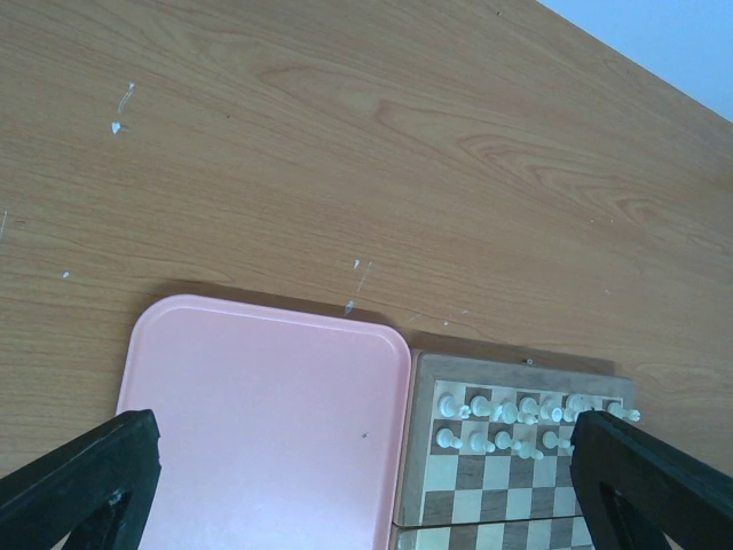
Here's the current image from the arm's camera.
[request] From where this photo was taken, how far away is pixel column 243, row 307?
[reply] That's 13.1 in.
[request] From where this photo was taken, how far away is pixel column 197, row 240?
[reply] That's 12.9 in.
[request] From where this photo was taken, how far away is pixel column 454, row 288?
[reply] That's 16.8 in.
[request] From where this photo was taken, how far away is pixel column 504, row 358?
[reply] That's 17.7 in.
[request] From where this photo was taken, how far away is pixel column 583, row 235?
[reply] That's 20.0 in.
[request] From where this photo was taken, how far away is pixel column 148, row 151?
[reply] That's 12.5 in.
